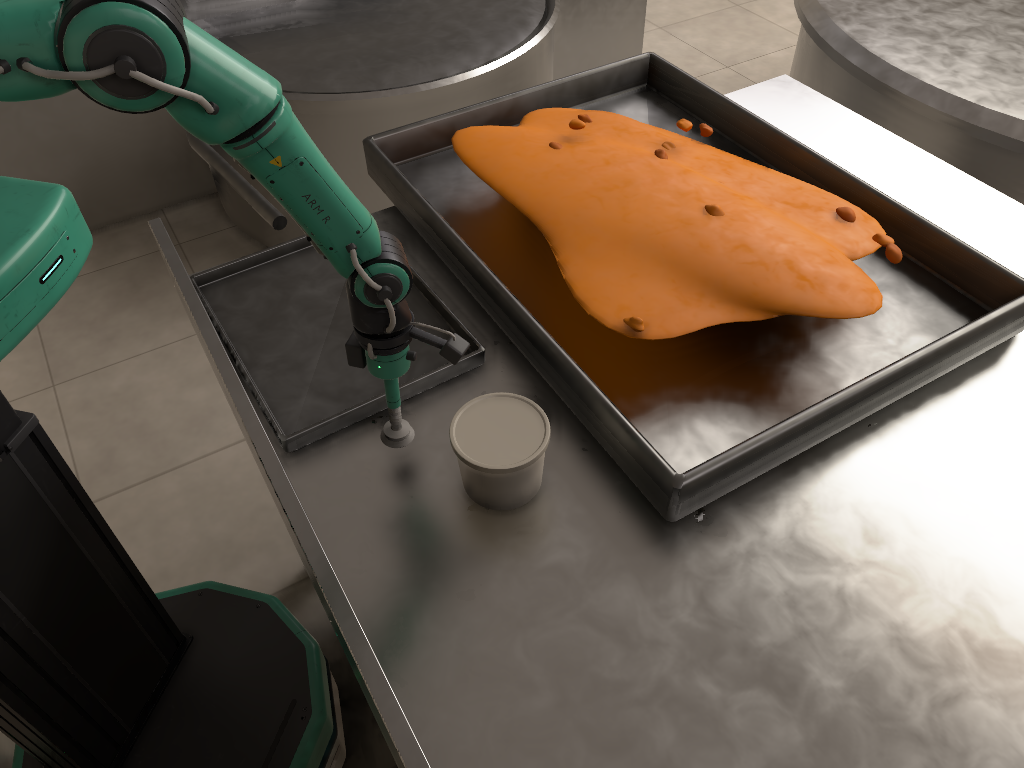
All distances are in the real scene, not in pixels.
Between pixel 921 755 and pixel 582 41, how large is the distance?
10.726 ft

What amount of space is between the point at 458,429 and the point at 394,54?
1.837 m

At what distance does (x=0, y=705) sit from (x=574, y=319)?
99.8 cm

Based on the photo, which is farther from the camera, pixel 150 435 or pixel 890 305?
pixel 150 435

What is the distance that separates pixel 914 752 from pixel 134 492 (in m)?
1.908

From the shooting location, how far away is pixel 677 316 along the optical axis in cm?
113.6

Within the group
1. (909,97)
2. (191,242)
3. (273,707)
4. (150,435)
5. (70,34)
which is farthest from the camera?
(191,242)

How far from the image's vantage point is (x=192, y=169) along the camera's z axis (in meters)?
2.982

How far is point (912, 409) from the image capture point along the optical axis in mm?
1136

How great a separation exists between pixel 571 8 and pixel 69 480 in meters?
2.920

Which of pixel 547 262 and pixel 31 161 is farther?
pixel 31 161

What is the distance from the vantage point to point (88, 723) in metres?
1.315

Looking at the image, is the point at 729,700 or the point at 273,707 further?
the point at 273,707

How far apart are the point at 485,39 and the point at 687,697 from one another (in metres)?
2.189

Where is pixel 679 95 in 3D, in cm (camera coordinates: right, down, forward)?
(35.1, -60.5, 170.4)

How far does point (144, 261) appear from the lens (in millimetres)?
2801

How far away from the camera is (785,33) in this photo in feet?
12.877

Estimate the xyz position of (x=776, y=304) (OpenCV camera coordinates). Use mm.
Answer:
(367, -110, 1127)

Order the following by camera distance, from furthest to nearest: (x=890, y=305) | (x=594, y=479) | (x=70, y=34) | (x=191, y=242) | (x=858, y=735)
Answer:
1. (x=191, y=242)
2. (x=890, y=305)
3. (x=594, y=479)
4. (x=858, y=735)
5. (x=70, y=34)

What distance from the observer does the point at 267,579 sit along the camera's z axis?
1.936 m

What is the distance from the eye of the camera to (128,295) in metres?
2.677

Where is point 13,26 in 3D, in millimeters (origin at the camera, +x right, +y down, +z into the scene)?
(-367, -263, 599)

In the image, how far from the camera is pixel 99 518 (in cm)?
125.6
